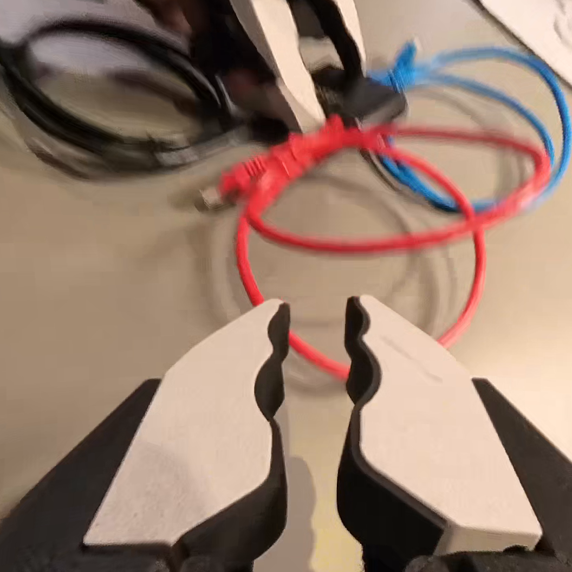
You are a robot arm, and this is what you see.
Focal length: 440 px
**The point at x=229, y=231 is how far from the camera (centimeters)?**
about 26.4 centimeters

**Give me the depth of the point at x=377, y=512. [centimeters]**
about 6.5 centimeters

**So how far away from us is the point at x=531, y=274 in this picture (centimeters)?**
about 28.6 centimeters

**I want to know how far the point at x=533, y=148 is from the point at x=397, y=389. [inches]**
about 11.9 inches

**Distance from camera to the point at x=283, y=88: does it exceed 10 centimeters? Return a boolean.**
true

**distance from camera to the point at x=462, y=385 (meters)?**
about 0.088 meters

